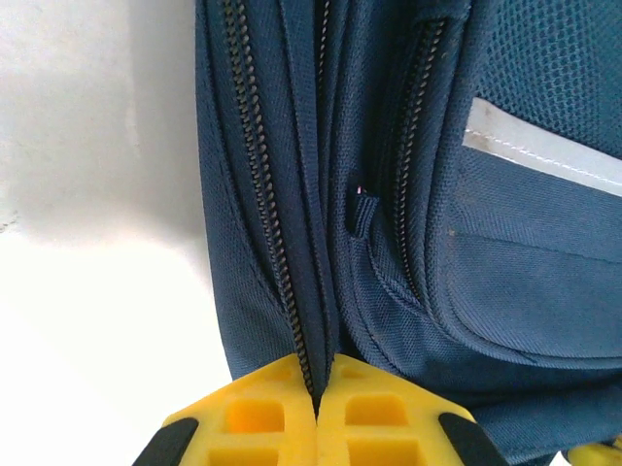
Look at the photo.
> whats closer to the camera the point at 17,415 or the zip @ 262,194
the zip @ 262,194
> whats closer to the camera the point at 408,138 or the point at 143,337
the point at 408,138
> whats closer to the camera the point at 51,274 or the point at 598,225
the point at 51,274
